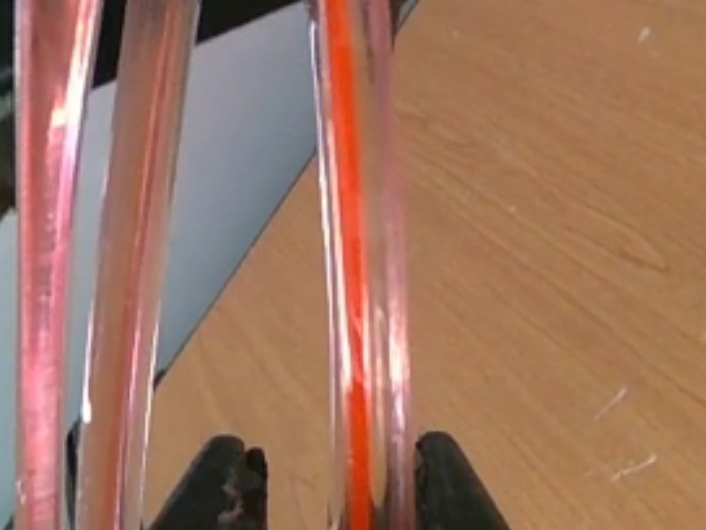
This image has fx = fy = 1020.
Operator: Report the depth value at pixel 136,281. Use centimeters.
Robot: 9.1 centimeters
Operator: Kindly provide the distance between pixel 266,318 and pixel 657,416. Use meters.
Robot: 0.315 meters
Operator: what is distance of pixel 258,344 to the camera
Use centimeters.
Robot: 66.3 centimeters
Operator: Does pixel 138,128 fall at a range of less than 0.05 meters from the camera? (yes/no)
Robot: No
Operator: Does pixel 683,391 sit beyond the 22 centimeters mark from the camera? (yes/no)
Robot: Yes
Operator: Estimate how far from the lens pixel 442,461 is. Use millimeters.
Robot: 87 millimeters
